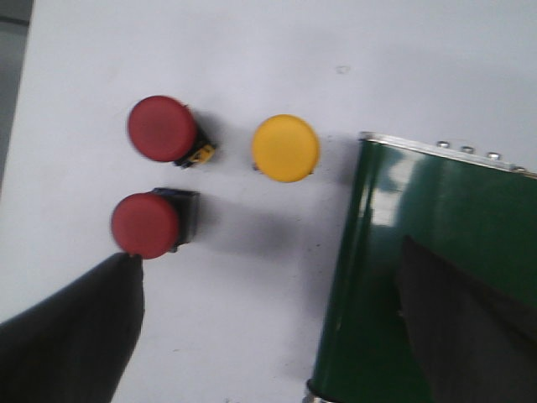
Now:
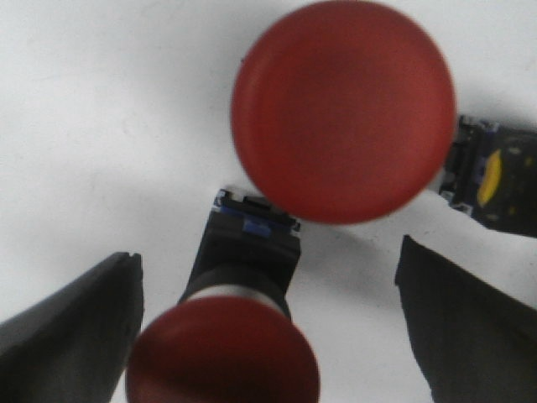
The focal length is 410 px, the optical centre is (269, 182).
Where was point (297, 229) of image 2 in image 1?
[193, 197]
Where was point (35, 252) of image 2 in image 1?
[75, 239]
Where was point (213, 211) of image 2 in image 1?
[150, 192]
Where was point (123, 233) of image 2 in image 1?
hidden
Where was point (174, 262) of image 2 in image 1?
hidden
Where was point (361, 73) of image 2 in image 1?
[162, 114]
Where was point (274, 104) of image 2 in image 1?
[139, 127]
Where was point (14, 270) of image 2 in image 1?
[65, 251]
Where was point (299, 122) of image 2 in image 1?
[148, 131]
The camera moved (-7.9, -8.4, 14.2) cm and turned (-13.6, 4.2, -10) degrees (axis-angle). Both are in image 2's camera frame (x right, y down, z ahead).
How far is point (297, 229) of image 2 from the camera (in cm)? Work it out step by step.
Match in image 1: (193, 197)
Lens distortion: small
With the camera's turn undone = (193, 197) rotated by (13.6, -4.2, 10) degrees = (166, 82)
Disparity in y = 82 - 229 = -147 px
Pixels from centre = 82 - 182 = -100 px
Depth = (focal length * move down - pixels from centre * move ahead) / disparity = (410 * (-8.4) - (-100) * 14.2) / (-147) = (-3444 - (-1420)) / (-147) = -2024 / (-147) = 13.8 cm
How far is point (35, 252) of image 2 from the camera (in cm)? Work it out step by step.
Match in image 1: (75, 239)
Lens distortion: small
With the camera's turn undone = (75, 239) rotated by (13.6, -4.2, 10) degrees = (37, 103)
Disparity in y = 103 - 252 = -149 px
Pixels from centre = 103 - 182 = -79 px
Depth = (focal length * move down - pixels from centre * move ahead) / disparity = (410 * (-8.4) - (-79) * 14.2) / (-149) = (-3444 - (-1121.8)) / (-149) = -2322.2 / (-149) = 15.6 cm
